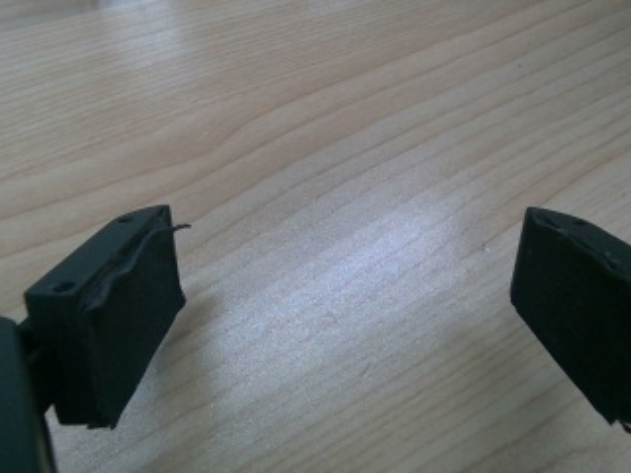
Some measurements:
The spot at pixel x=353, y=379 vs the spot at pixel x=505, y=83, which is nearer the lens? Answer: spot at pixel x=353, y=379
The spot at pixel x=367, y=426 vs the spot at pixel x=397, y=231, which is nearer the lens? Answer: spot at pixel x=367, y=426
How far do you reckon the spot at pixel x=413, y=355 is from the spot at pixel x=180, y=316, in mm? No need to be exact. Answer: 61
Give the depth of the spot at pixel x=180, y=316 relative to the camera. Report lengths in mm. No need to be exact. Answer: 111
How far does the spot at pixel x=413, y=355 lie from the point of view of this shot, in mm? No need to be exact. Answer: 110
In this image, is the spot at pixel x=389, y=416 over 220 millimeters away from the camera? Answer: no
Could you work out the distance between the spot at pixel x=397, y=231 and the spot at pixel x=367, y=426, in mm? No need to be exact. Answer: 55
